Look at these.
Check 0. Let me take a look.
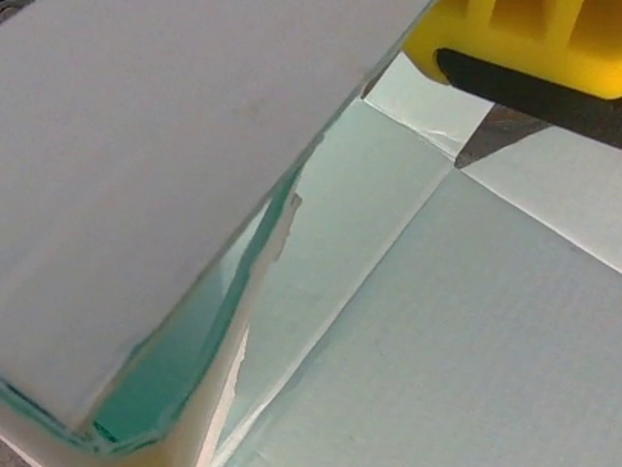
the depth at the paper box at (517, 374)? 6.6 inches
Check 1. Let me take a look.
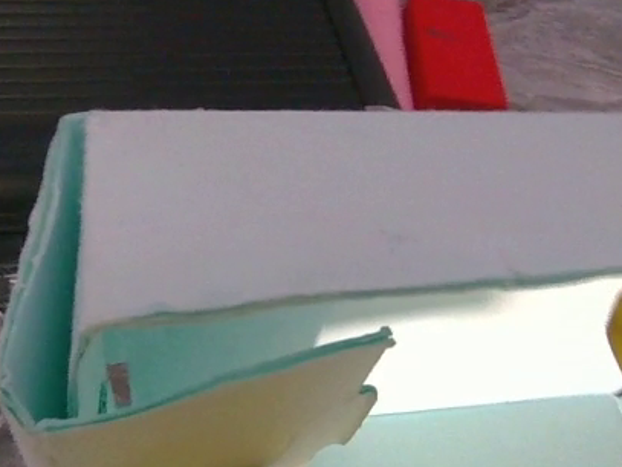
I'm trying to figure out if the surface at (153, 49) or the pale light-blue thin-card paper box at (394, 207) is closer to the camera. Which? the pale light-blue thin-card paper box at (394, 207)
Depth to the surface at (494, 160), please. 3.3 inches
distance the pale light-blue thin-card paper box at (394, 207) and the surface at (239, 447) 1.4 inches
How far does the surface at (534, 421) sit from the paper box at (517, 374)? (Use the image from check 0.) 0.5 inches
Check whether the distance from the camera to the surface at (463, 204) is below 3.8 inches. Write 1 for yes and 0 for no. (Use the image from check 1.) 1
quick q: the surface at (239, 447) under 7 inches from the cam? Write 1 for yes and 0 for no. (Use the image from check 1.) 1
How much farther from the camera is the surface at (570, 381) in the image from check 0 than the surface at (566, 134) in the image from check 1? 3.1 inches
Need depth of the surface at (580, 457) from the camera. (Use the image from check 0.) 6.2 inches
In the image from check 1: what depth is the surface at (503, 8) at 12.3 inches
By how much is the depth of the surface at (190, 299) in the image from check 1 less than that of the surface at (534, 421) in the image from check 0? 3.9 inches
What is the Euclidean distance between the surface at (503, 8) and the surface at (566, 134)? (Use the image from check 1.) 9.8 inches
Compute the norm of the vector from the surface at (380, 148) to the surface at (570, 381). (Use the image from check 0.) 3.5 inches
